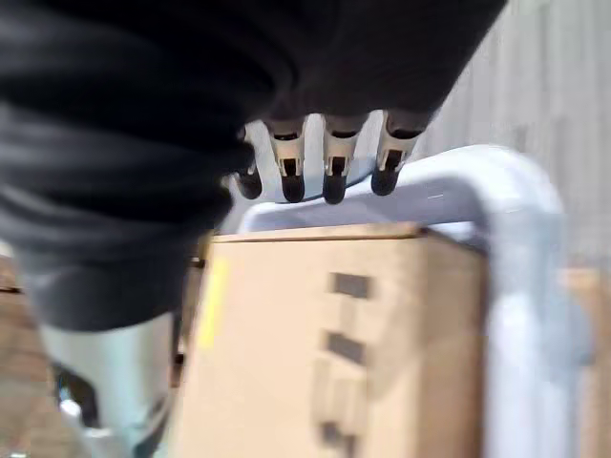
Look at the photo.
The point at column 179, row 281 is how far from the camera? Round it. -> 7 centimeters
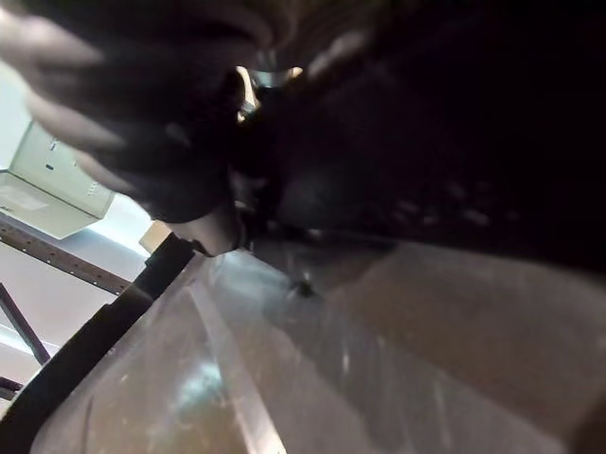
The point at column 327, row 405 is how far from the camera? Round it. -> 7 centimeters
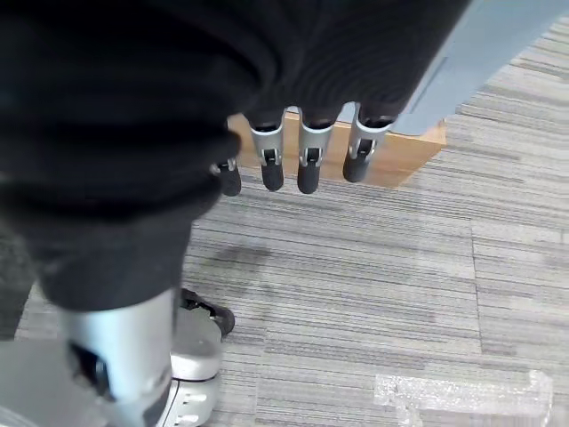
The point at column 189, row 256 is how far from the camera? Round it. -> 55 centimeters
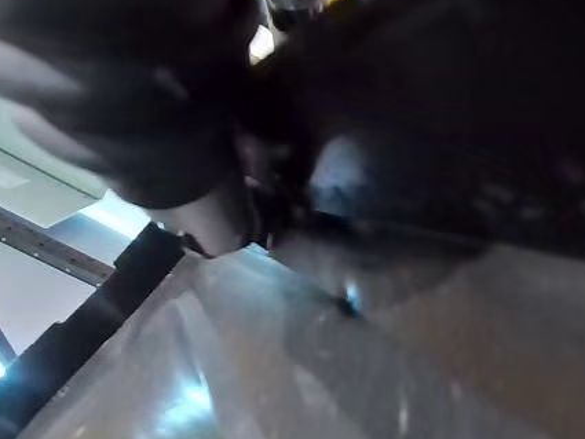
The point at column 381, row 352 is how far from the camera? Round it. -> 9 centimeters
